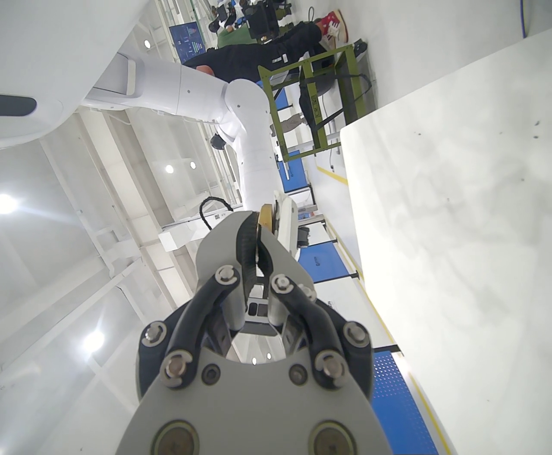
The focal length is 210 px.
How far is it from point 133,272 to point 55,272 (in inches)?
42.72

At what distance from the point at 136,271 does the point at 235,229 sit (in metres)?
3.915

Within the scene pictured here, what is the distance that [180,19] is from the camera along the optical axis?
432.7 centimetres

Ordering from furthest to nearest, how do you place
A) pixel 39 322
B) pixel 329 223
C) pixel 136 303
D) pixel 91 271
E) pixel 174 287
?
pixel 329 223 > pixel 174 287 > pixel 136 303 > pixel 91 271 > pixel 39 322

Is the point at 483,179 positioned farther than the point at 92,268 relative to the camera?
No

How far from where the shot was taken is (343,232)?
12.918 feet

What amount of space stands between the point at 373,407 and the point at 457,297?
7.479ft

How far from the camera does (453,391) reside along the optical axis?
309 millimetres

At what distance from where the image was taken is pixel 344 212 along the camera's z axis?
349.6cm

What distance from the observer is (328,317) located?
79 mm

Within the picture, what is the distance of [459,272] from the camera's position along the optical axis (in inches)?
10.01

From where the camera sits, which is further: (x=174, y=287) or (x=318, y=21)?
(x=174, y=287)

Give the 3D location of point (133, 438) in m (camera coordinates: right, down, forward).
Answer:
(-0.032, 0.052, 0.046)

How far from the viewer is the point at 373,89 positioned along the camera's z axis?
1435 mm

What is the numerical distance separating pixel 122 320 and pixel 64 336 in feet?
2.557

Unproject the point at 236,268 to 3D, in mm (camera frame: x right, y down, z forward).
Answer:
(-12, 18, 97)

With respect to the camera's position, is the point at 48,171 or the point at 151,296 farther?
the point at 151,296

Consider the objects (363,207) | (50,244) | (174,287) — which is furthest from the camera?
(174,287)

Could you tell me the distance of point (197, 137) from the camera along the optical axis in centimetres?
499.3

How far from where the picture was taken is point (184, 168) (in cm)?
493.3

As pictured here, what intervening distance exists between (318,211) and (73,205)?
18.232 feet

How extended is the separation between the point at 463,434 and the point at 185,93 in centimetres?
77.3

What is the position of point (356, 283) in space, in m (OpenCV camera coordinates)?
(1.580, 0.882, 3.377)
